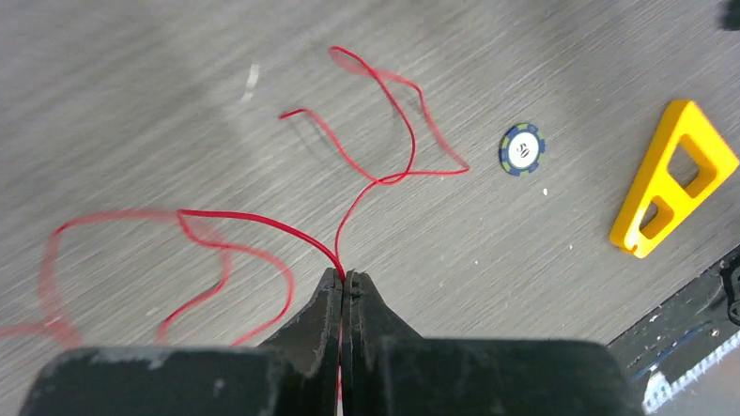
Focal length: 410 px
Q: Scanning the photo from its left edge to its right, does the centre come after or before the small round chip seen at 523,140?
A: before
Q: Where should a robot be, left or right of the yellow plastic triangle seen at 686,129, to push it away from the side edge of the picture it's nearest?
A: right
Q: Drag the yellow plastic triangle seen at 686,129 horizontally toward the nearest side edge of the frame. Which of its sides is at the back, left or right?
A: left
